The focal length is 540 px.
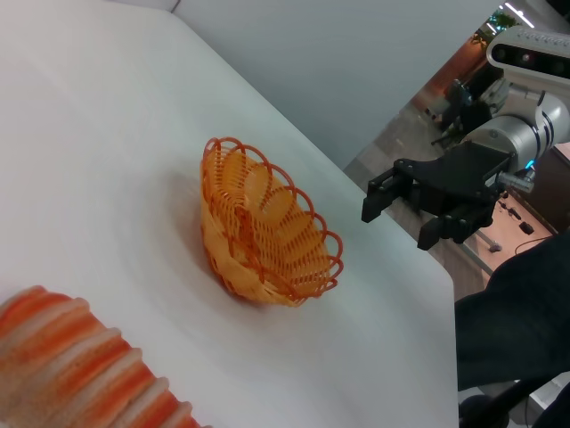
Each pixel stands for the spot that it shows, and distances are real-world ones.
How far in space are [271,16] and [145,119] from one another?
367 mm

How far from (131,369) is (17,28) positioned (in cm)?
35.2

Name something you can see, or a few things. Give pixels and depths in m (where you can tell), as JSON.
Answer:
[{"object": "bread", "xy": [80, 366], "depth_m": 0.215}, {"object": "basket", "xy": [267, 227]}]

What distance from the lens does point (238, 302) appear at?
1.258 feet

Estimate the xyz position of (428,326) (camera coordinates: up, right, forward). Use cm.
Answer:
(-11.8, 16.0, 58.3)

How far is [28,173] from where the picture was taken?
336mm

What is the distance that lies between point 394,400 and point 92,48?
0.418 metres

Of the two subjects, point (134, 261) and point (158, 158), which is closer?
point (134, 261)

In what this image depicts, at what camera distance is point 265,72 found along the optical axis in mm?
822

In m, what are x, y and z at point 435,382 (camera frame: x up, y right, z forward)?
(-0.152, 0.143, 0.500)

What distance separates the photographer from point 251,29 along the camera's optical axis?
790 mm

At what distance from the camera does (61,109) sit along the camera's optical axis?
41.1 cm

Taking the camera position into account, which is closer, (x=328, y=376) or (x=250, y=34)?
(x=328, y=376)

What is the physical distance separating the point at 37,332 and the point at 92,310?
7.6 centimetres

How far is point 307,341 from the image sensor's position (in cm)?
40.6

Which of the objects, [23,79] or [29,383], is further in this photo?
[23,79]

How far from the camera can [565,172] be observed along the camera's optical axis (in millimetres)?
4329

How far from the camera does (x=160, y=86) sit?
567 mm
